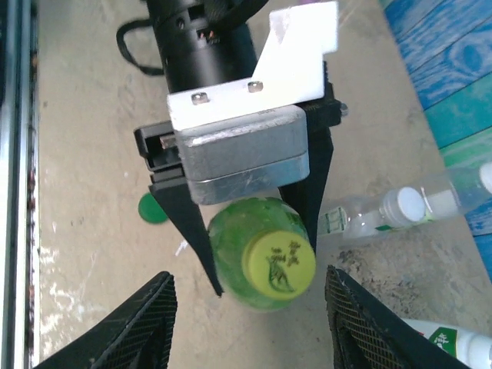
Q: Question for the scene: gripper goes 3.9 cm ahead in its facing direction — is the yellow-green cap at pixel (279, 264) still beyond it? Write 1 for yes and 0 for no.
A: 0
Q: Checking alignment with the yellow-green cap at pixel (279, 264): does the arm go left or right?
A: My answer: right.
